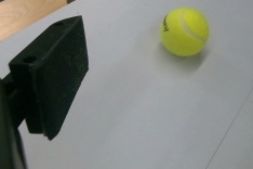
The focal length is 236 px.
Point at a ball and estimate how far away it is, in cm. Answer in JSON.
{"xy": [186, 33], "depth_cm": 29.4}
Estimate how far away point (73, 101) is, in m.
0.27
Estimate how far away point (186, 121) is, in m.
0.28
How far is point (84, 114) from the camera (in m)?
0.26
